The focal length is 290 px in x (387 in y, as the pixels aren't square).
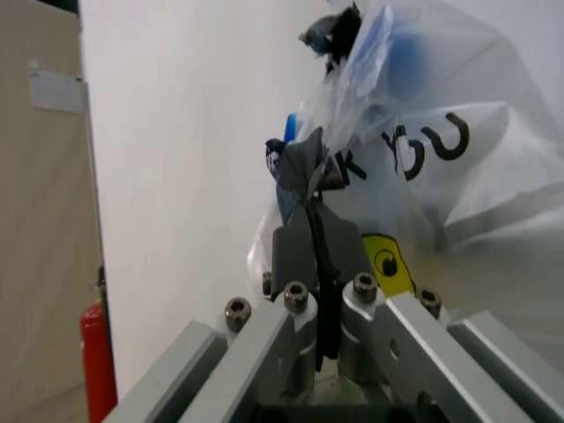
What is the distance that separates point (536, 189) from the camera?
208 millimetres

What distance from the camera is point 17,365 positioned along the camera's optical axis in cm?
158.8

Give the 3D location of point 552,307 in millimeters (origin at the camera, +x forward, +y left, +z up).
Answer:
(197, -191, -49)

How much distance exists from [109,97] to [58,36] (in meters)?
1.592

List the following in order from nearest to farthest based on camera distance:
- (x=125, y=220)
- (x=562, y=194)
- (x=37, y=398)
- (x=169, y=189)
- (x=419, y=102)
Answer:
(x=562, y=194), (x=419, y=102), (x=169, y=189), (x=125, y=220), (x=37, y=398)

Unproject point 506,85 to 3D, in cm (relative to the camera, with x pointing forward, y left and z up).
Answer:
(25.3, -20.4, 8.7)

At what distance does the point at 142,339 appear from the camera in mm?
684

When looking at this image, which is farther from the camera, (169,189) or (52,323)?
(52,323)

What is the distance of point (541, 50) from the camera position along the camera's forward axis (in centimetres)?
24.0

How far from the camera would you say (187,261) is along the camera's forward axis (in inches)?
22.13

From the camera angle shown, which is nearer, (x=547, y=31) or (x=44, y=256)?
(x=547, y=31)

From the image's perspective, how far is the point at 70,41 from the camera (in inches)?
74.07

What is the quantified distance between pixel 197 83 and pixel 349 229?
48.0cm

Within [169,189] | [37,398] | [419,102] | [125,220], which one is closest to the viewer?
[419,102]

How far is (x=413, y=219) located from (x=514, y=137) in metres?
0.091

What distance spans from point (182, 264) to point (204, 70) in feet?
0.926

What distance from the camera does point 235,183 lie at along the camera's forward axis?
47.1 cm

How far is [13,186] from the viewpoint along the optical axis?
163.0 centimetres

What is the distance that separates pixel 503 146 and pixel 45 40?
2.392 metres

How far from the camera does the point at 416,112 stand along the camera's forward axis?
282 millimetres

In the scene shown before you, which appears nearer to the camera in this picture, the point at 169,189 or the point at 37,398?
the point at 169,189

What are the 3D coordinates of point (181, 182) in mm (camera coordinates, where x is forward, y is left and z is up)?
(565, 191, 47)

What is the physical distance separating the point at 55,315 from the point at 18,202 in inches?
21.31
